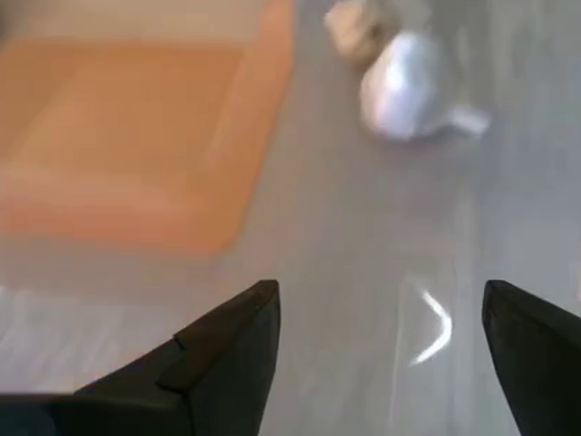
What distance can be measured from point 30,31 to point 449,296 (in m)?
0.356

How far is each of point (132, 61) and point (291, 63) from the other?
115 millimetres

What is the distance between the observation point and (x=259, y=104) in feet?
0.825

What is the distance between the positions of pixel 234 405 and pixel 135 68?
0.302 m

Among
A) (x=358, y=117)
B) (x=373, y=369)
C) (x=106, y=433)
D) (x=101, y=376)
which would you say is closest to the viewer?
(x=106, y=433)

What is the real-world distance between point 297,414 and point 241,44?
9.85 inches

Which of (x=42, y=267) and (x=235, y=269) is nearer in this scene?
(x=235, y=269)

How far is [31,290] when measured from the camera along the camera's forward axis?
0.237 meters

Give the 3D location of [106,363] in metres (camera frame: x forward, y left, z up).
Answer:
(0.208, 0.079, -0.063)

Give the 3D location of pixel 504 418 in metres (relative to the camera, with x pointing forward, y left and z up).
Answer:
(0.164, -0.082, -0.077)

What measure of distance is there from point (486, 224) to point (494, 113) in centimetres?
7.9

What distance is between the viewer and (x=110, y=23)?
0.341 meters

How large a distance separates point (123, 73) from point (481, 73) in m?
0.238

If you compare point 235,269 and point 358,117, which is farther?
point 358,117

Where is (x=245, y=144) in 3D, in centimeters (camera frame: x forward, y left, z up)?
(23.7, 2.2, 3.7)

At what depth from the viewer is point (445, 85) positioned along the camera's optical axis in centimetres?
22.2

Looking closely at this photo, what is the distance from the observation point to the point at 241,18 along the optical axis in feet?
1.031

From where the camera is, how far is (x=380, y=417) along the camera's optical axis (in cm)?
17.3

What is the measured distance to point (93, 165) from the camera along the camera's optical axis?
0.278 m

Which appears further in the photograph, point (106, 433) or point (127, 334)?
point (127, 334)

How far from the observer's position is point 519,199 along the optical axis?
217 millimetres

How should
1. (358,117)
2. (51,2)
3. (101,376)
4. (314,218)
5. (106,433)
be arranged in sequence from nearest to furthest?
(106,433)
(101,376)
(314,218)
(358,117)
(51,2)

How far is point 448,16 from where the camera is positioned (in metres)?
0.312
